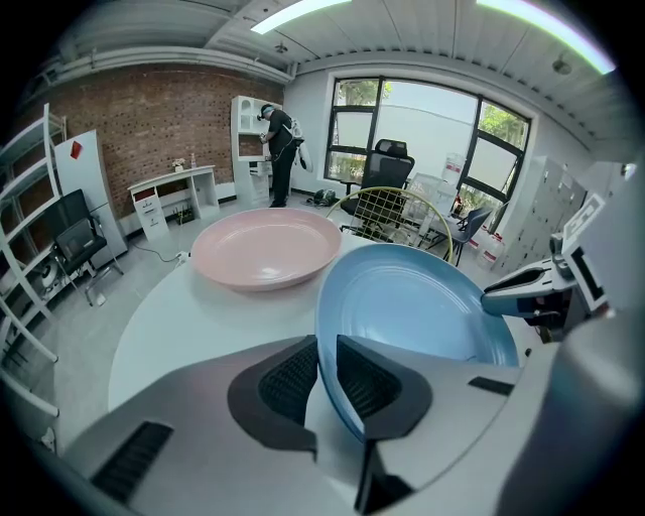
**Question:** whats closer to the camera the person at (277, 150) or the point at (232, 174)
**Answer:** The person at (277, 150).

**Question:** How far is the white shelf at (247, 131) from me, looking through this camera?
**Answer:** Approximately 1.94 meters.

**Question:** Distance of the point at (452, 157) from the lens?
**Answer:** Approximately 1.39 meters.

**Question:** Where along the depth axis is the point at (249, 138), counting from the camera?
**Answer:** Approximately 2.18 meters.

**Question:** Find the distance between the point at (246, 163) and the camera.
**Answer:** Approximately 2.02 meters.

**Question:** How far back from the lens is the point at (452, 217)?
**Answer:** Approximately 1.96 meters.

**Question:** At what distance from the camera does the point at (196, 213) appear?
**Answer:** Approximately 1.84 meters.

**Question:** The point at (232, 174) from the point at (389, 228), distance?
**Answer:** Approximately 2.84 meters.

